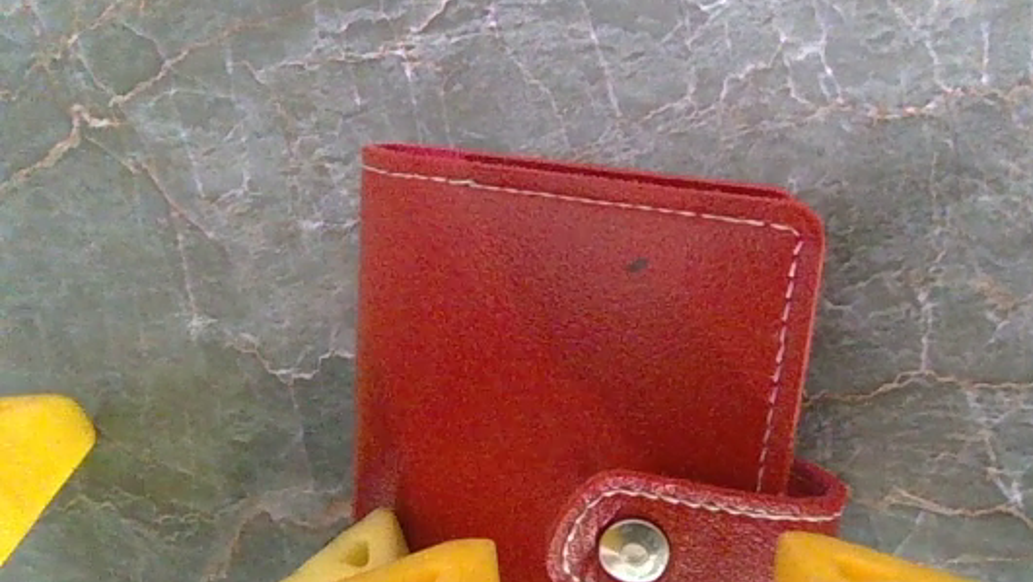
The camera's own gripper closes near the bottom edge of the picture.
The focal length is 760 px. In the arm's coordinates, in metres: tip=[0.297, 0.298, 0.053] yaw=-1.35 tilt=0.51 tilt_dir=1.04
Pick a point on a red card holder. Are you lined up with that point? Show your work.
Red card holder: pixel (586, 335)
Spot straight below the gripper: (657, 539)
Offset right in the image ≈ -0.014 m
Offset up in the image ≈ 0.026 m
Image right, in the arm's axes = (cos(yaw), sin(yaw)) = (cos(-1.35), sin(-1.35)) = (0.219, -0.976)
Image up, in the arm's axes = (-sin(yaw), cos(yaw)) = (0.976, 0.219)
Move = offset right * image right + offset up * image up = -0.014 * (0.219, -0.976) + 0.026 * (0.976, 0.219) = (0.022, 0.019) m
New position = tip + move = (0.297, 0.298) + (0.022, 0.019) = (0.319, 0.317) m
Length of the move = sqrt(0.022^2 + 0.019^2) = 0.029 m
Lined up (within 0.02 m)? 0.029 >= 0.02, so no
